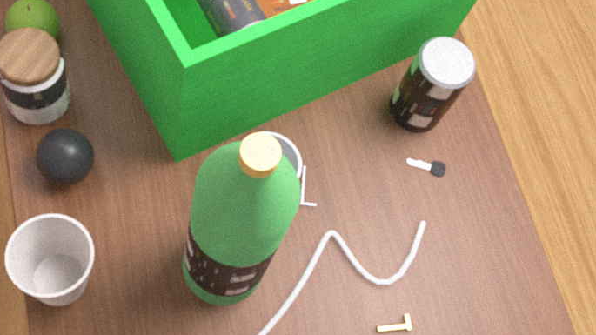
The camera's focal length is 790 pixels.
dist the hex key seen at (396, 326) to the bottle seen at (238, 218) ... 32 centimetres
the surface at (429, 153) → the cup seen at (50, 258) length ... 46 centimetres
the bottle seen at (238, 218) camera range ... 62 centimetres
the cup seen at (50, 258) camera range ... 83 centimetres
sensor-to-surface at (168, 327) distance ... 82 centimetres
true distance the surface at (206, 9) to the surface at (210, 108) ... 10 centimetres
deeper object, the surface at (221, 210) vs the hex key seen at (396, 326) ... The hex key seen at (396, 326)
